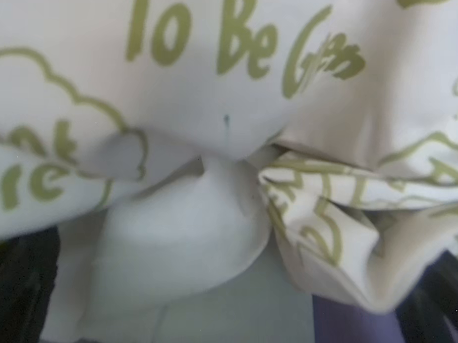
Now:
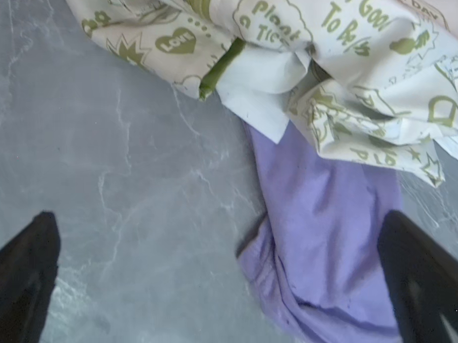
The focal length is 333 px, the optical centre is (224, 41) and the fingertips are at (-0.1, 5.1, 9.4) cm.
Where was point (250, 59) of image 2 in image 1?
[143, 224]
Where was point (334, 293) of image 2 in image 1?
out of view
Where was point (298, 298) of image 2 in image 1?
out of view
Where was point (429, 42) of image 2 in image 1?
out of view
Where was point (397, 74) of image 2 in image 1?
out of view
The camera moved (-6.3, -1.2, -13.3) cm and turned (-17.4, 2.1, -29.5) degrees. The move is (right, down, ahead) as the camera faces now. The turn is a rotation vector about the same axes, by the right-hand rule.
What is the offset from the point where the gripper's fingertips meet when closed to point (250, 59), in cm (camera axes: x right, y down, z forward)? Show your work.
In image 1: (143, 224)
Lens distortion: small
Without the rotation = (143, 224) rotated by (17.4, -2.1, 29.5) degrees = (88, 54)
Parallax in x = 88 - 250 = -162 px
Pixels from centre = 88 - 224 = -136 px
Depth = (focal length × move right - pixels from centre × move ahead) / parallax = (333 × (-6.3) - (-136) × (-13.3)) / (-162) = (-2097.9 - 1808.8) / (-162) = -3906.7 / (-162) = 24.1 cm
Right of the camera = (x - centre x) × depth / focal length = (250 - 224) × 24.1 / 333 = 1.9 cm
Down from the camera = (y - centre y) × depth / focal length = (59 - 41) × 24.1 / 333 = 1.3 cm
From the fingertips = (right, down, depth) - fingertips = (1.9, 1.3, 24.1) - (-0.1, 5.1, 9.4) = (2.0, -3.8, 14.7) cm
Would the fingertips close on that exact spot? no
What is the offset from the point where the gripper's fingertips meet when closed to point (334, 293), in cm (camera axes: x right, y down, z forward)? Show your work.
In image 1: out of view, so can't triangulate
Estimated depth ≈ 23.5 cm
Right of the camera ≈ 7.8 cm
Down from the camera ≈ 16.7 cm
From the fingertips = (right, down, depth) - fingertips = (7.8, 16.7, 23.5) - (-0.1, 5.1, 9.4) = (7.9, 11.6, 14.1) cm
Would the fingertips close on that exact spot? no
